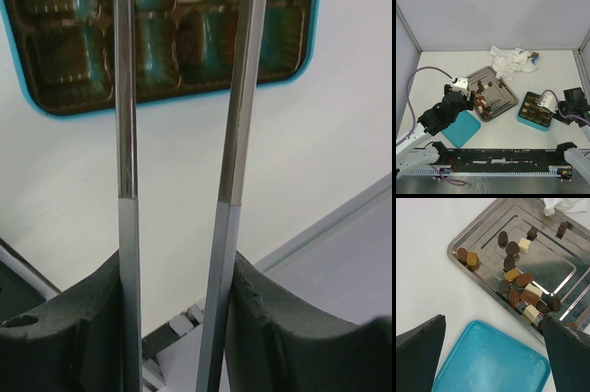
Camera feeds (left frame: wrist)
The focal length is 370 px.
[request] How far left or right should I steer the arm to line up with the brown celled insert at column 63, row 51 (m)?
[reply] 0.074 m left
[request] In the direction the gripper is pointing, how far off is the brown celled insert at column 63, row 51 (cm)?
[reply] Around 14.7 cm
